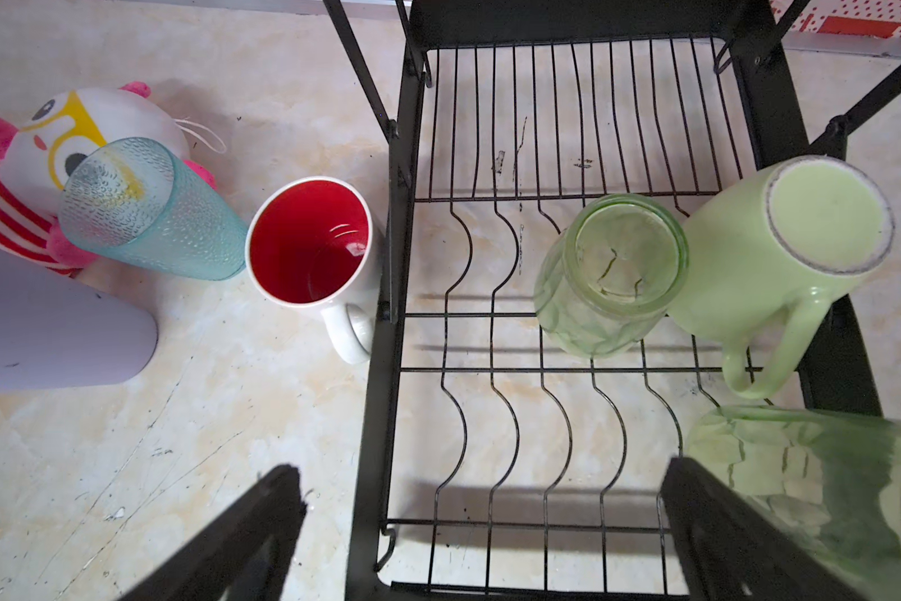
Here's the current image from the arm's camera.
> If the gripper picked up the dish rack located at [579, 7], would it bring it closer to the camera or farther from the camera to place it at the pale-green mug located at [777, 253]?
closer
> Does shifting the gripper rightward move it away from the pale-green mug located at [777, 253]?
No.
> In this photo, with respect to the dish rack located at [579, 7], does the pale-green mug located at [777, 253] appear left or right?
right
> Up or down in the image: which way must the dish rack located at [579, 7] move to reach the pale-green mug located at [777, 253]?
down
